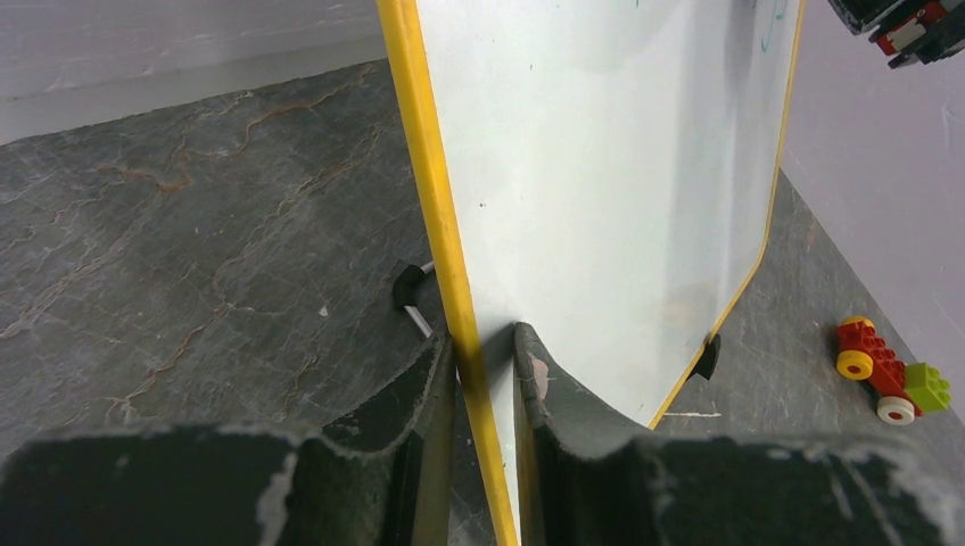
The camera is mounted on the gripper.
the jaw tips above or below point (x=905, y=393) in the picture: above
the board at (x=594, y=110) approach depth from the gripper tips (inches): 2
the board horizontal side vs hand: right
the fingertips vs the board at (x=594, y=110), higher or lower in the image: lower
